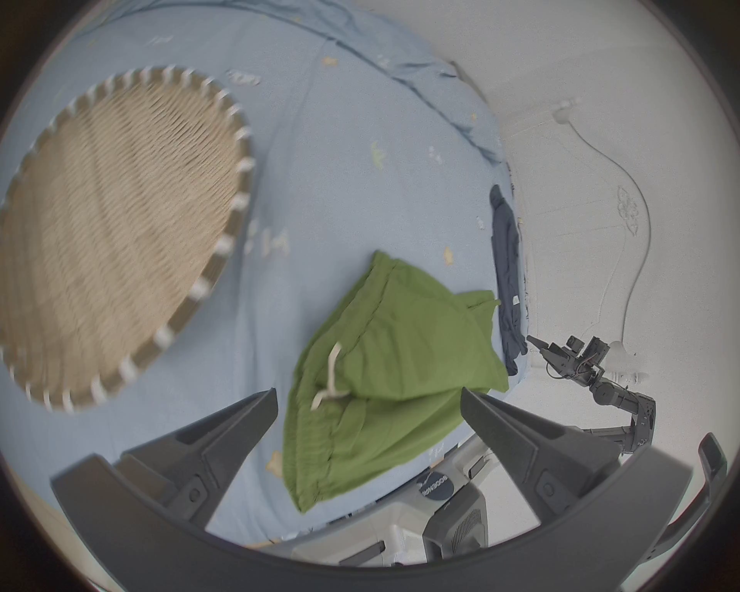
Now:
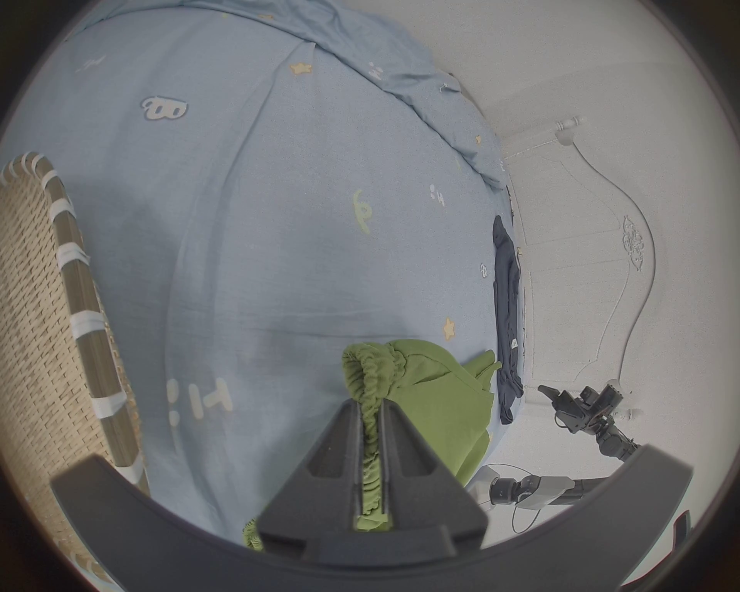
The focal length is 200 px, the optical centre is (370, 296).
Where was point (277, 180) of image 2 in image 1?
[322, 129]
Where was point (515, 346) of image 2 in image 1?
[516, 303]
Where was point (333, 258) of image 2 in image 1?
[359, 179]
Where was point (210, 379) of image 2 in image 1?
[277, 231]
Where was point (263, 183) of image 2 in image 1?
[314, 129]
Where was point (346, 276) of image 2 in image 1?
[368, 191]
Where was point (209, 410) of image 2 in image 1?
[274, 250]
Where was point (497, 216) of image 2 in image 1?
[496, 185]
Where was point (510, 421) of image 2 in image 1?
[516, 373]
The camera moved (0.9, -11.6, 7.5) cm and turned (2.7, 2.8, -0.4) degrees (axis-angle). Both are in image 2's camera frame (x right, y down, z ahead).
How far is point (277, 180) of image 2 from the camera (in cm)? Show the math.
Same point in image 1: (322, 129)
Lens distortion: too large to triangulate
Depth by eye ≈ 15.5 cm
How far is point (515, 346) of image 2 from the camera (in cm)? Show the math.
Same point in image 1: (516, 303)
Lens distortion: too large to triangulate
Depth by eye ≈ 60.1 cm
